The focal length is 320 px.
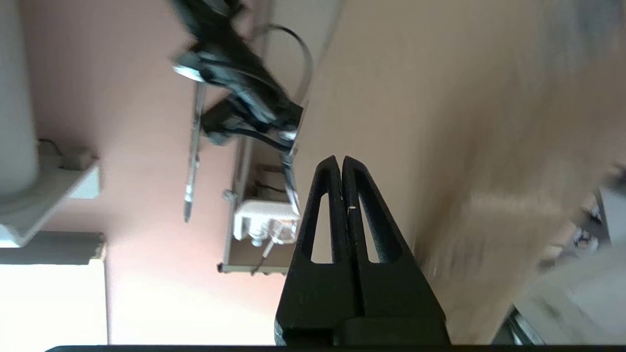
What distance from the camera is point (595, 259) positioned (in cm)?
40.7

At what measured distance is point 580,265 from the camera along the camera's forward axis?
40.3 centimetres

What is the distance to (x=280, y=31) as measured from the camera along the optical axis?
3.085 ft

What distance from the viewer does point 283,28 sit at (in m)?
0.939
